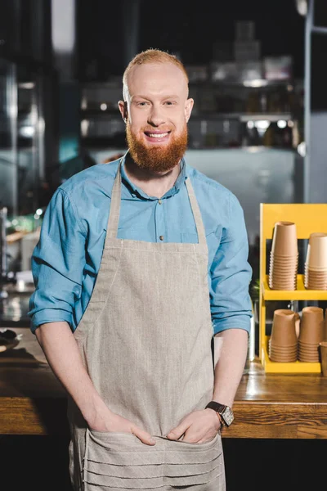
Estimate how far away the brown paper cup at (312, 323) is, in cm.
217.8
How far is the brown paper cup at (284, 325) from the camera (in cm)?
218.6
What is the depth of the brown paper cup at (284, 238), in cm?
218.4
